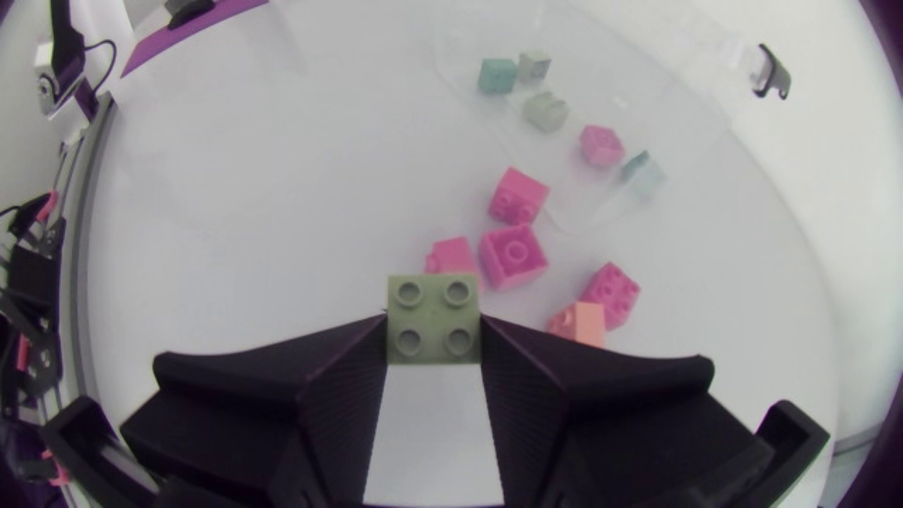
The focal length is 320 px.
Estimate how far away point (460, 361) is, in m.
0.095
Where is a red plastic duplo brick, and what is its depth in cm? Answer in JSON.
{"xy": [613, 291], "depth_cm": 17.7}
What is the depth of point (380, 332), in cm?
8.9
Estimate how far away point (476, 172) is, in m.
0.240
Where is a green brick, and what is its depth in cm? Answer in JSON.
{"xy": [433, 301], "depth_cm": 10.0}
